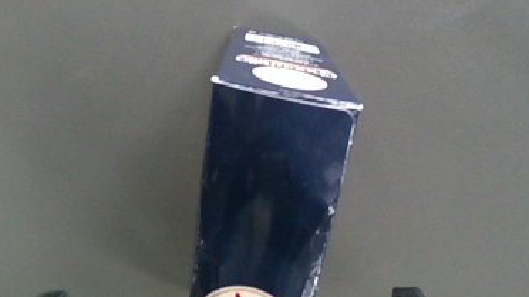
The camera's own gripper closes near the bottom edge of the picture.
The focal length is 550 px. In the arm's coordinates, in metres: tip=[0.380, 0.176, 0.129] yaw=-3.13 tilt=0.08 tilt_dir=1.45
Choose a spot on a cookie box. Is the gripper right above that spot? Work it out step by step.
Cookie box: at (270, 249)
Where the gripper would land: (226, 287)
Offset right in the image ≈ 0.014 m
Offset up in the image ≈ 0.013 m
Image right, in the arm's axes = (cos(yaw), sin(yaw)) = (cos(-3.13), sin(-3.13)) = (-1.000, -0.012)
Image up, in the arm's axes = (-sin(yaw), cos(yaw)) = (0.012, -1.000)
Move = offset right × image right + offset up × image up = 0.014 × (-1.000, -0.012) + 0.013 × (0.012, -1.000) = (-0.014, -0.013) m
Goal = tip + move = (0.380, 0.176) + (-0.014, -0.013) = (0.366, 0.163) m
Length of the move = √((-0.014)² + (-0.013)²) = 0.019 m
Lined up (within 0.02 m)? 0.019 < 0.02, so yes
